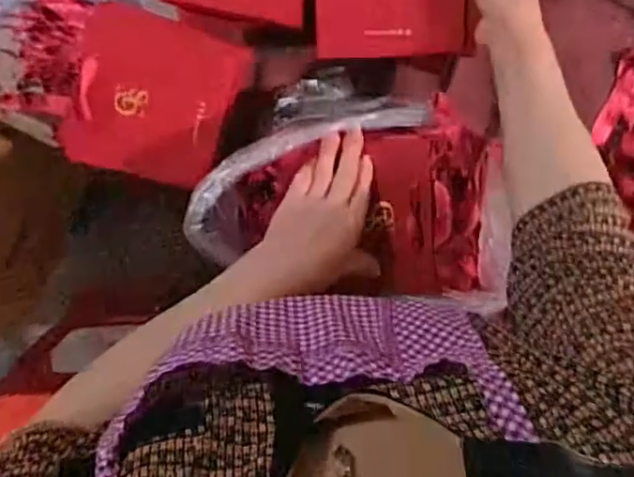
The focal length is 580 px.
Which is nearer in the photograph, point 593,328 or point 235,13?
point 593,328

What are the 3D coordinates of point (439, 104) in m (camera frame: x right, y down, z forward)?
(0.112, -0.122, 0.533)

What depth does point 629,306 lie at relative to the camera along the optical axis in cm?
33.8

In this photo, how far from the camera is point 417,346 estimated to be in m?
0.352

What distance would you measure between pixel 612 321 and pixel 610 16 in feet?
1.396

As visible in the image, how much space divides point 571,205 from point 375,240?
178 mm

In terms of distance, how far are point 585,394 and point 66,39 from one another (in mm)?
593

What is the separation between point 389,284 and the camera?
542 millimetres

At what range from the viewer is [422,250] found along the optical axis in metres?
0.530

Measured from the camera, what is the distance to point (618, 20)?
0.615 metres

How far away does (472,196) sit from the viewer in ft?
1.774

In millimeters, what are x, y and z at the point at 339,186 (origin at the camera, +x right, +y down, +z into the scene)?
(21, -47, 524)

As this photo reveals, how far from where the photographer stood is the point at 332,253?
47.6 cm

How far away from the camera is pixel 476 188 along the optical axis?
541 mm

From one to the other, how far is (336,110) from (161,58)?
0.190m

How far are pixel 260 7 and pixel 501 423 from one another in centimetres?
45.4

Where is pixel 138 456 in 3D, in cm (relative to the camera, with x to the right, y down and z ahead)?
(-8.6, 10.6, 28.2)

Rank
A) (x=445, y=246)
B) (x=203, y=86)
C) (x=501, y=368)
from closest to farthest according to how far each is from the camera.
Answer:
(x=501, y=368) < (x=445, y=246) < (x=203, y=86)

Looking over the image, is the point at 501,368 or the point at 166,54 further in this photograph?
the point at 166,54

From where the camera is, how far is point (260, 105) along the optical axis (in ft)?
2.148

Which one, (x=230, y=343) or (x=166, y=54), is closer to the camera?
(x=230, y=343)

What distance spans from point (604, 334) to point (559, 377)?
47 millimetres

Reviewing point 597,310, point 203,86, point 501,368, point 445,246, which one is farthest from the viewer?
point 203,86
